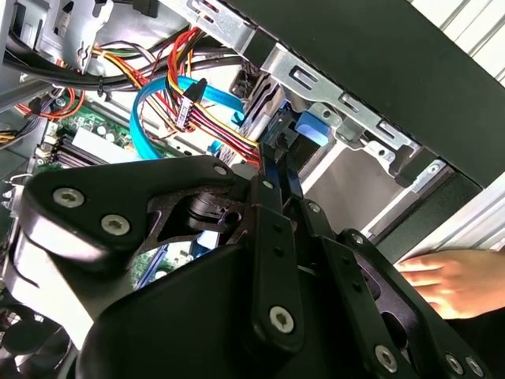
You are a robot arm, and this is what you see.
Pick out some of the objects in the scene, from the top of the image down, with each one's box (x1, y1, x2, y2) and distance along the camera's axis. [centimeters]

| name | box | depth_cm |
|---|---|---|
| black cable | [4, 28, 186, 91] | 18.8 |
| black cable | [6, 28, 236, 82] | 18.3 |
| black cable | [191, 56, 243, 71] | 21.4 |
| green circuit board | [59, 106, 131, 148] | 29.6 |
| green circuit board | [35, 163, 63, 174] | 32.5 |

